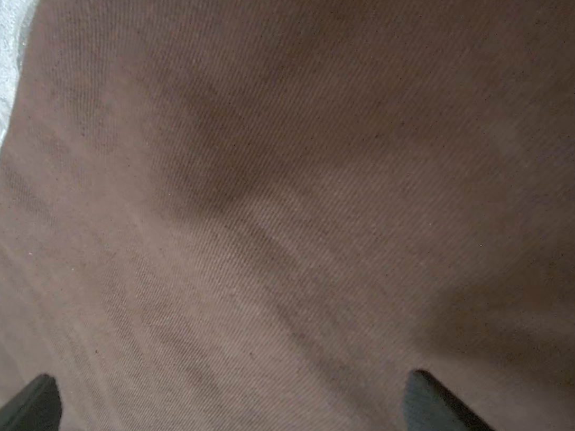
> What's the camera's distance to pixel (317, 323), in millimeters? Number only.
130
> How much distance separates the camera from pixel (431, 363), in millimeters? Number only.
118
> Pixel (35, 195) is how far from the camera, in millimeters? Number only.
165
